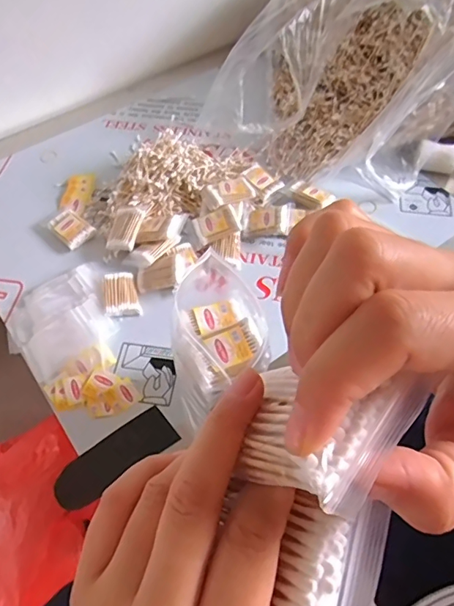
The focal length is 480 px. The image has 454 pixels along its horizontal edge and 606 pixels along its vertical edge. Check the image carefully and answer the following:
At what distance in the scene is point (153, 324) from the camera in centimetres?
75.3

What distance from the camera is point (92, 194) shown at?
2.948 ft

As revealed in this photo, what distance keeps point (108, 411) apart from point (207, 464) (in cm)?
53.7

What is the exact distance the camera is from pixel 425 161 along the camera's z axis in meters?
0.923

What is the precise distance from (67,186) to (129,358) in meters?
0.397

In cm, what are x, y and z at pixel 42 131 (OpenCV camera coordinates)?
(-40.4, -37.3, 104.3)

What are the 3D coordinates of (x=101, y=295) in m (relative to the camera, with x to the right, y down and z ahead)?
(-0.201, -0.012, 0.763)

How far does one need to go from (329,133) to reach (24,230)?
623 millimetres

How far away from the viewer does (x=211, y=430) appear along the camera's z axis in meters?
0.172

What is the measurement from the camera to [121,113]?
1048 mm

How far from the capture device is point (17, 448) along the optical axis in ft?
2.957

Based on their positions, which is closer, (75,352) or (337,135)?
(75,352)

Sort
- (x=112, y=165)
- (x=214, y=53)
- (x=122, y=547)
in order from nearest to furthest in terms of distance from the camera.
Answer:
(x=122, y=547), (x=112, y=165), (x=214, y=53)

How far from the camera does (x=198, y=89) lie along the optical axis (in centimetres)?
107.0

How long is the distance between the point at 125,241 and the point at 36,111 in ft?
1.464

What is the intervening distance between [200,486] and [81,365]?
22.76 inches

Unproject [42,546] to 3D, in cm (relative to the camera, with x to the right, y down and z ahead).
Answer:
(-28.0, 37.0, 72.8)

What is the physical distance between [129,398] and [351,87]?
31.13 inches

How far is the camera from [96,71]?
1.044 meters

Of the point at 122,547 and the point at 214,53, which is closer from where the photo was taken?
the point at 122,547

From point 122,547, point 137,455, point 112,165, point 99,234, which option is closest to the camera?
point 122,547

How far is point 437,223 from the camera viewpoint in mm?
887

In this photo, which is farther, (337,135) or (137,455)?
(337,135)
